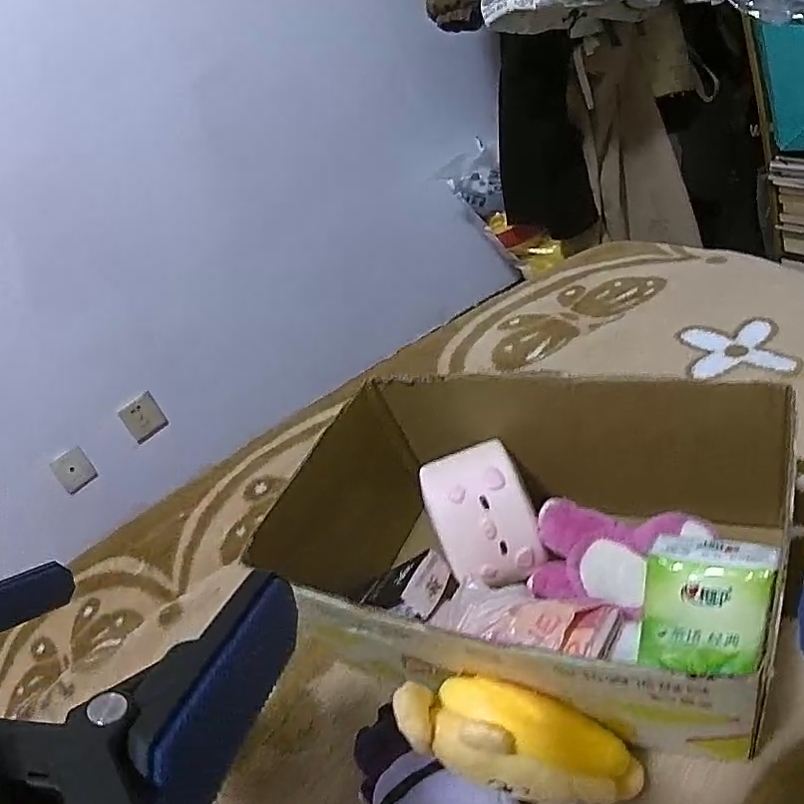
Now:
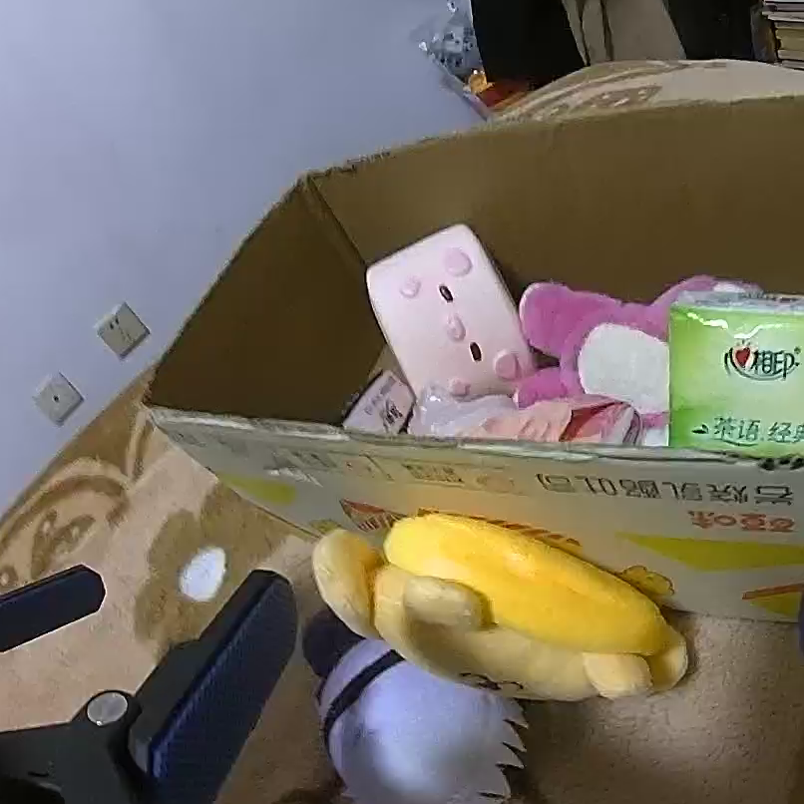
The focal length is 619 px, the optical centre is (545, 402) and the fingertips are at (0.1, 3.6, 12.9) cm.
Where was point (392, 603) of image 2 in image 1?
[448, 735]
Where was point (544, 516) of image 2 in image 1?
[552, 685]
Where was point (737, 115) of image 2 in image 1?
[715, 392]
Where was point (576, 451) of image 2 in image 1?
[579, 659]
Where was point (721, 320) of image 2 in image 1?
[681, 566]
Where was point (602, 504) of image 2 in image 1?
[592, 684]
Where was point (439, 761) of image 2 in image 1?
out of view
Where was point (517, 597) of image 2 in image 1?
[532, 735]
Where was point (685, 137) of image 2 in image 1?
[674, 402]
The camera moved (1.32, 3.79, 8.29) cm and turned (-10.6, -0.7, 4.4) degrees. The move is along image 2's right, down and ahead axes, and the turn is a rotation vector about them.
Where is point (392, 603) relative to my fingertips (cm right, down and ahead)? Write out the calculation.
Same point in image 1: (448, 735)
Lens distortion: large, but it has little effect on this depth
Without the rotation = (448, 735) rotated by (10.6, 0.7, -4.4) degrees = (482, 604)
Shift in x = 482 - 392 = 90 px
Pixels from centre = 482 - 545 = -63 px
Depth = (focal length * move right - pixels from centre * move ahead) / shift = (619 * 1.32 - (-63) * 8.29) / 90 = (817.08 - (-522.27)) / 90 = 1339.35 / 90 = 14.9 cm
Right of the camera ≈ -3.9 cm
Down from the camera ≈ 5.1 cm
Offset = (right, down, depth) - fingertips = (-3.9, 5.1, 14.9) - (0.1, 3.6, 12.9) = (-4.0, 1.5, 2.0) cm
Between the fingers? no
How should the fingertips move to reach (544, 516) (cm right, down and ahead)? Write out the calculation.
Same point in image 1: (552, 685)
Lens distortion: too large to triangulate
Estimated depth ≈ 15.6 cm
Right of the camera = (x - centre x) * depth / focal length = (544 - 545) * 15.6 / 619 = 0.0 cm
Down from the camera = (y - centre y) * depth / focal length = (516 - 402) * 15.6 / 619 = 2.9 cm
Offset = (right, down, depth) - fingertips = (0.0, 2.9, 15.6) - (0.1, 3.6, 12.9) = (-0.1, -0.7, 2.7) cm
Between the fingers? no
